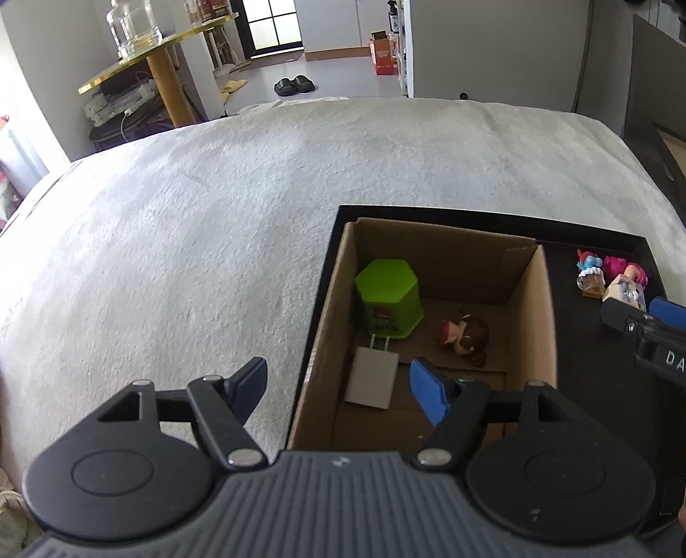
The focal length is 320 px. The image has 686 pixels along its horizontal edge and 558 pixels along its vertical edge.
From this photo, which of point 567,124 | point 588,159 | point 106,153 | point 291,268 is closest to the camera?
point 291,268

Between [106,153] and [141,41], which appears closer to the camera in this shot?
[141,41]

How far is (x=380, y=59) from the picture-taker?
5.685 ft

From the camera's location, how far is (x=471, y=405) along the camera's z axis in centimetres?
8.1

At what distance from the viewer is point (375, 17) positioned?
6.068 feet

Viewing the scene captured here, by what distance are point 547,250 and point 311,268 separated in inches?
10.92

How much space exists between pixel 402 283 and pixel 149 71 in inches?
61.78

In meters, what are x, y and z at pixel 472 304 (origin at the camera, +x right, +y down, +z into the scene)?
(0.123, 0.024, 0.288)

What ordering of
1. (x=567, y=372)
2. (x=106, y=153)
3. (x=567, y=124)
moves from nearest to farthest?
(x=567, y=372) < (x=567, y=124) < (x=106, y=153)

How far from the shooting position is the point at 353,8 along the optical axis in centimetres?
181.1

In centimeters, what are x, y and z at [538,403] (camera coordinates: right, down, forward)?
(6.1, 3.8, 8.2)

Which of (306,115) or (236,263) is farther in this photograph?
(306,115)

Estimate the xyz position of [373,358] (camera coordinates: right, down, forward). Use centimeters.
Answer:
(2.4, 6.3, 25.1)

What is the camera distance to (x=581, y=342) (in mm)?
257

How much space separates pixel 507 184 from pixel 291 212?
0.314 meters

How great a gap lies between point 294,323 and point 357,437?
0.129m

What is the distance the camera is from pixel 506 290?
0.263m

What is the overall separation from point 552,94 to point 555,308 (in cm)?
160.1

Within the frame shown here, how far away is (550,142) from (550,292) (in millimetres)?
453

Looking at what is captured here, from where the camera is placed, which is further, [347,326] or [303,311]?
[303,311]

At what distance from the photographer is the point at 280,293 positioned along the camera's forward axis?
1.106 ft

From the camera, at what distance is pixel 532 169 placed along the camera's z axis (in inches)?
16.93

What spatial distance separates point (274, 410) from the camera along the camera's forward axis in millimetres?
264
